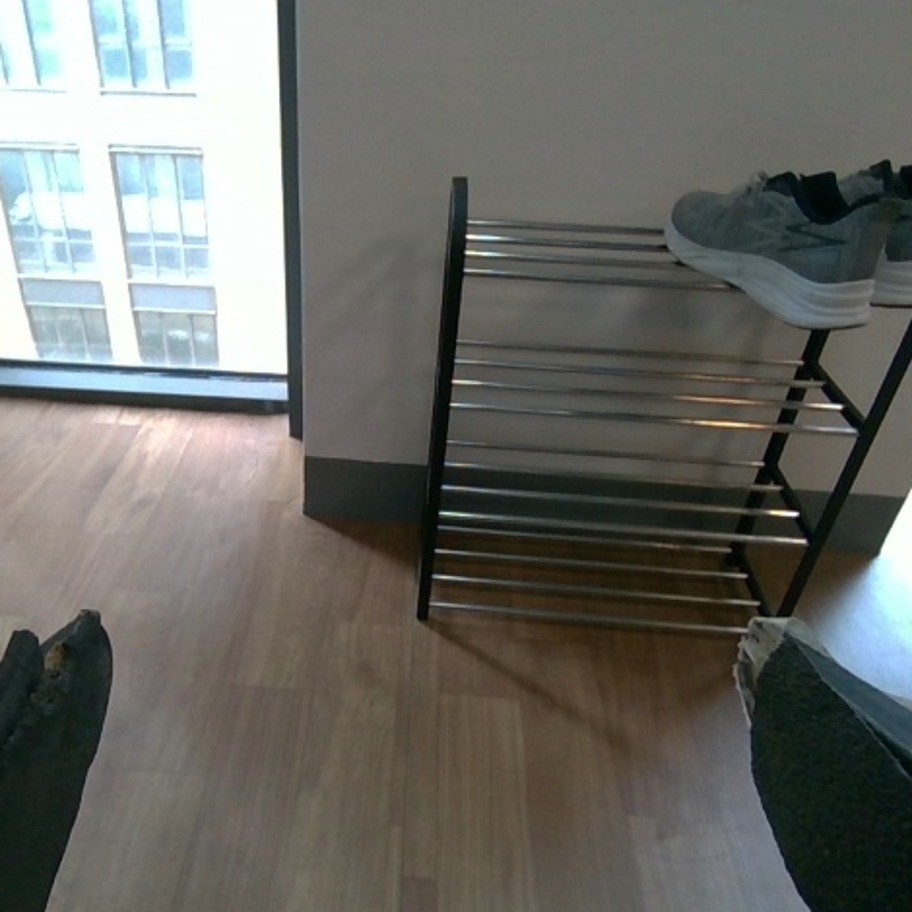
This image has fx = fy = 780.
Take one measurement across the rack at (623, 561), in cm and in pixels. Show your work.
True size ≈ 45.4 cm
Opposite edges: (435, 398), (875, 436)
Size in pixels = sqrt((875 - 435)^2 + (436 - 398)^2) = 442 px
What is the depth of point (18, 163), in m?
1.39
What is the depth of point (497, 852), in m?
0.74
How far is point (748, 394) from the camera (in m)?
1.02
